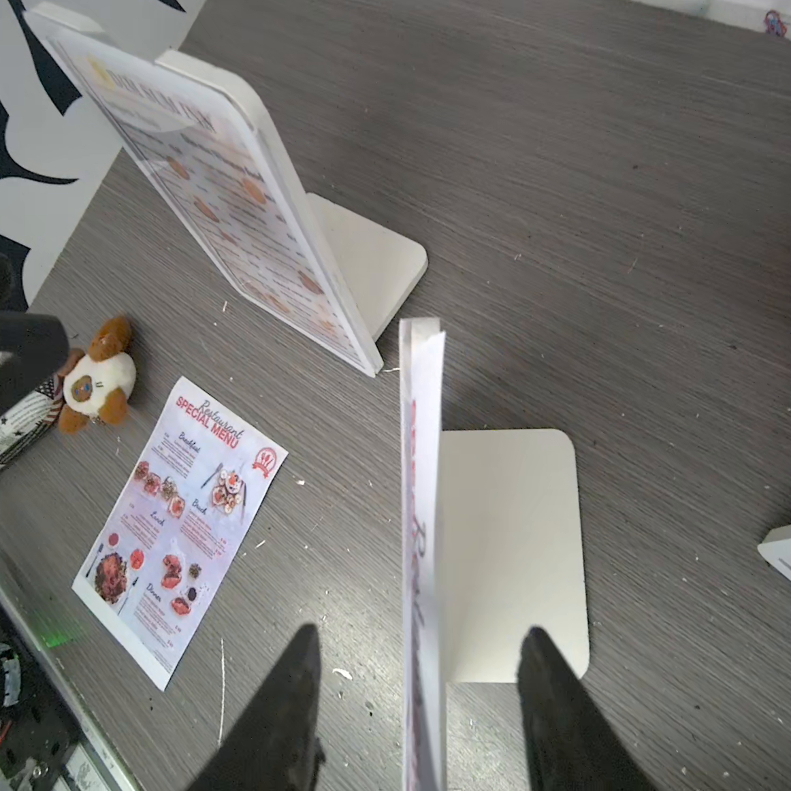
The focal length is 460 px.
### how to center the jaws on the SPECIAL MENU holder at (307, 259)? left or right, up or down, how much
a: 74 millimetres to the left / 33 millimetres up
b: 74 millimetres to the left / 33 millimetres down
c: 74 millimetres to the right / 33 millimetres up
d: 74 millimetres to the right / 33 millimetres down
a

### tcp to the SPECIAL MENU holder at (307, 259) along the approach axis, how far
a: 196 millimetres
b: 1903 millimetres
c: 892 millimetres
d: 418 millimetres
a

